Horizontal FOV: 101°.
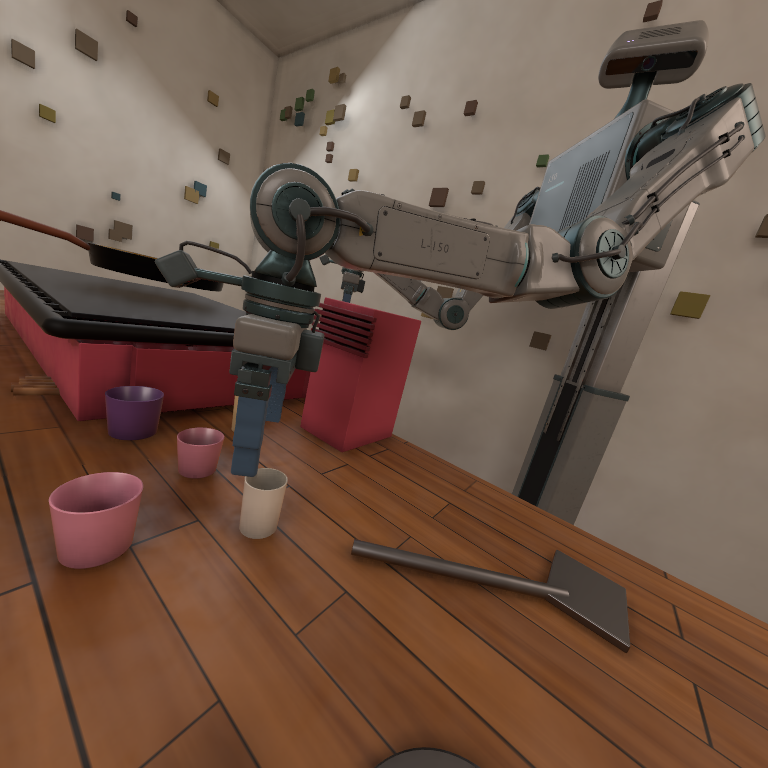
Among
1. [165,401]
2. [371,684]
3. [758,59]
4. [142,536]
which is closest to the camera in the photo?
[371,684]

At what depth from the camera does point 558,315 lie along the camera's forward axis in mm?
1351

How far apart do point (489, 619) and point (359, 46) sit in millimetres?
2758

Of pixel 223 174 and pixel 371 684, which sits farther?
pixel 223 174

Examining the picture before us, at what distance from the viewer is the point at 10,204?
1.59 metres

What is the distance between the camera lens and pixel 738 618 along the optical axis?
0.40 meters

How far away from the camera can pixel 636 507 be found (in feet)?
4.03

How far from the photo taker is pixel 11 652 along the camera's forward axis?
0.20 m

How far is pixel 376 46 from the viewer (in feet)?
5.97

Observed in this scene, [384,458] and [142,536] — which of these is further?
[384,458]

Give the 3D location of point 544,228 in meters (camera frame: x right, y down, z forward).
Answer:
(0.180, -0.174, 0.354)

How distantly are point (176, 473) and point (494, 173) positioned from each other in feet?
5.64

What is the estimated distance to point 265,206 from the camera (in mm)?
241

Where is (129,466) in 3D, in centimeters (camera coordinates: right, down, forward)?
(-32.2, 10.4, 40.0)

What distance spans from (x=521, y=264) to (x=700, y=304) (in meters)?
1.16

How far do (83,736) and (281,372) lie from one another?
23.7 centimetres

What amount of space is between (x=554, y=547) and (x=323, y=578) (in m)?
0.33

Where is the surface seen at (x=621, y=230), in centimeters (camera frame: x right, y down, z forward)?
(28.8, -18.6, 38.4)

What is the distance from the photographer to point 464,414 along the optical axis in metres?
1.62

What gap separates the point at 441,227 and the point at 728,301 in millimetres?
1340

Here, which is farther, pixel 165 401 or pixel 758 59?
pixel 758 59

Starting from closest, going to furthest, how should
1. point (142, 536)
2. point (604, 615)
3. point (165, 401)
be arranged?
1. point (142, 536)
2. point (604, 615)
3. point (165, 401)

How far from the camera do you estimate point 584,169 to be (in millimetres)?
714
